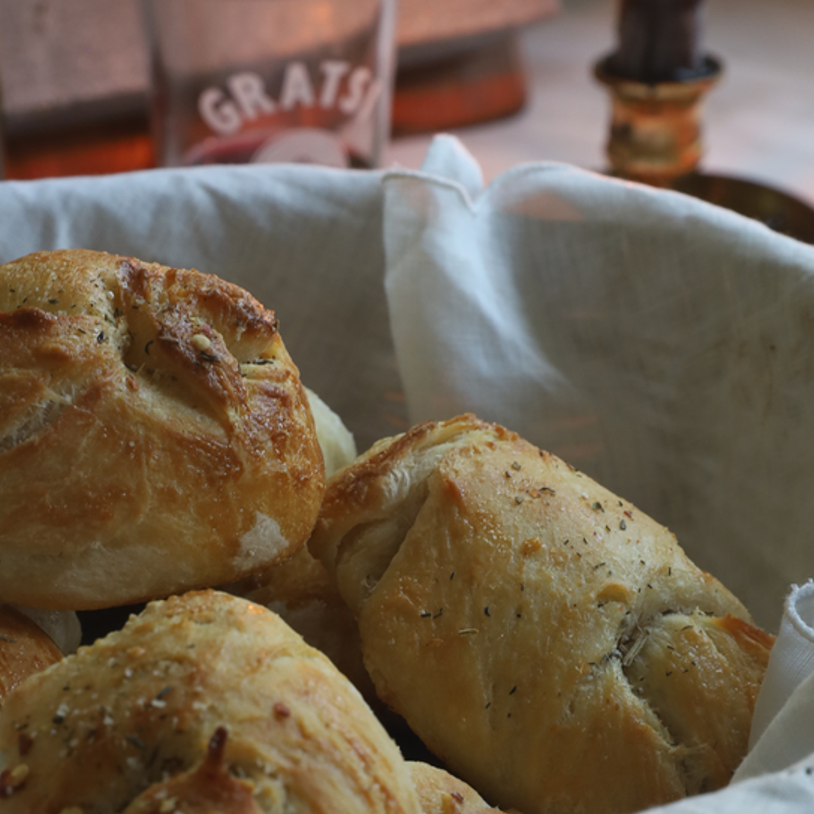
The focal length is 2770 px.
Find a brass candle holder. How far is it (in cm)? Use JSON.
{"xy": [656, 121], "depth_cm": 86.8}
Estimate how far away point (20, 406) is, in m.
0.593
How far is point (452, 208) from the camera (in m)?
0.694
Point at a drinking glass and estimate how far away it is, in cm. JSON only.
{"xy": [271, 39], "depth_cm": 80.2}
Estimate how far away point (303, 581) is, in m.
0.640
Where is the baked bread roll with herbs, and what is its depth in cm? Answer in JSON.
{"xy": [71, 437], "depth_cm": 59.3}
